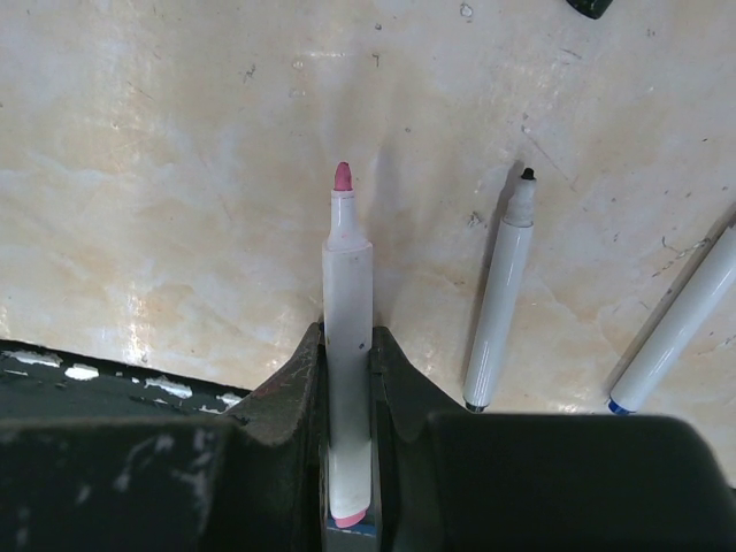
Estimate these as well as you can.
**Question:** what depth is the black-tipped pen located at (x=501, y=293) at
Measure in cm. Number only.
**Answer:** 13

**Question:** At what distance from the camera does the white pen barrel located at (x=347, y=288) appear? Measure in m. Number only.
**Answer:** 0.12

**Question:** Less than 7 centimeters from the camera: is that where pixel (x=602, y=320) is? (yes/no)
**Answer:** no

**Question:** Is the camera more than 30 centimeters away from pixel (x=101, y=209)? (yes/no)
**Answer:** no

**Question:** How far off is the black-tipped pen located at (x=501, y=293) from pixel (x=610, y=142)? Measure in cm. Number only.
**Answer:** 5

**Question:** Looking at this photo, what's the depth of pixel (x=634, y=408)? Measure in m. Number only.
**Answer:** 0.15

